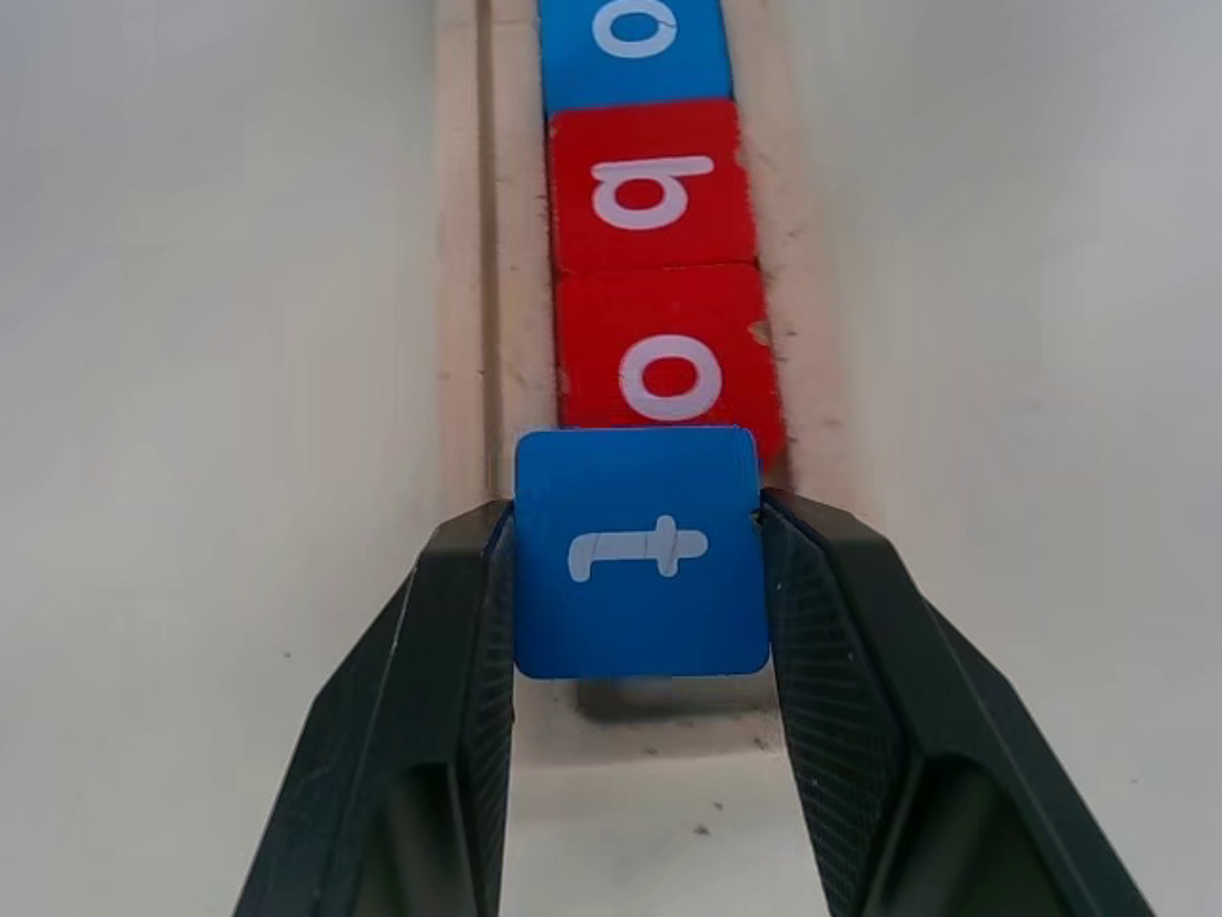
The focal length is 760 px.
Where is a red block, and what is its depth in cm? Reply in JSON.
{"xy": [646, 176], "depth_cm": 11.7}
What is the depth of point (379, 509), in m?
0.121
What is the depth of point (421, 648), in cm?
6.6
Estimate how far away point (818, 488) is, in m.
0.111
